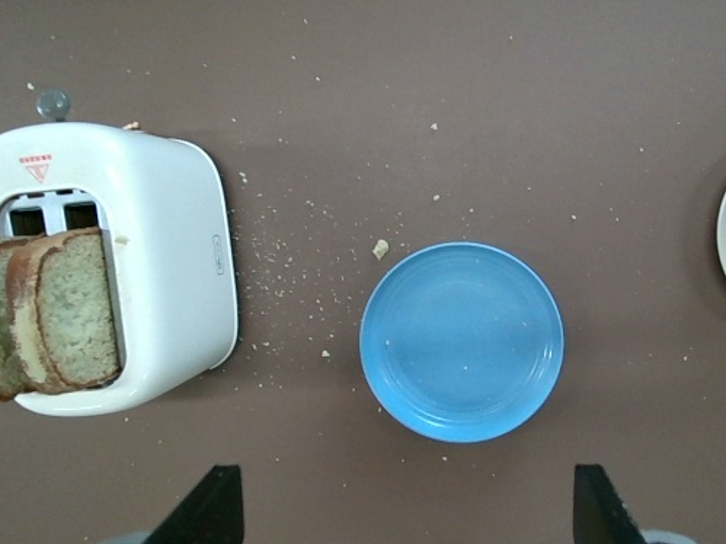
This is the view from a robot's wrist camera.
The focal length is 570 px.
The white toaster — how much sideways and how much up or down to line up? left by 27.9 cm, up by 10.3 cm
What is the remaining forward travel for the fingers to reach the blue plate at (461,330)? 39.7 cm
Which way should I jog the tool to line it up with the slice at (60,314), left or right? left
If I'm looking through this camera, how far away is the slice at (60,314)? 36.9 cm
How far should I advance the hand so its fingertips are level with the white toaster? 25.2 cm
End effector frame, image vertical: up or down toward the slice at (60,314)? up
